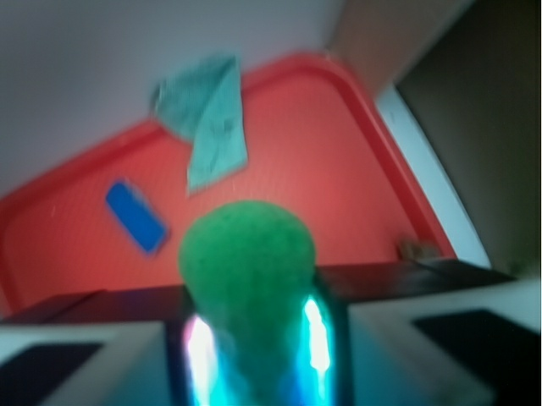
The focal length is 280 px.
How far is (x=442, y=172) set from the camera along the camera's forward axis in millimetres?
303

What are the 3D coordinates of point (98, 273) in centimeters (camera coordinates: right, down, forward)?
(-17.0, 7.2, 29.3)

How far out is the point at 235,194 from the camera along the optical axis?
0.980 feet

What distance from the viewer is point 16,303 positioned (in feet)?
0.947

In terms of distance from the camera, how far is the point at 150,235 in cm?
29.2

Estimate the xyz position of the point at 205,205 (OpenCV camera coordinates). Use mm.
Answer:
(-55, -1, 296)

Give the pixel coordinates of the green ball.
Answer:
(248, 258)

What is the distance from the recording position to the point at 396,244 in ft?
0.969

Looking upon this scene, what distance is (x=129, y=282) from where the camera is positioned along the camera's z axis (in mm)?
291

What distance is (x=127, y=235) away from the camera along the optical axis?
11.67 inches

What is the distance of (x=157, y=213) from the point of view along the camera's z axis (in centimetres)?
29.5
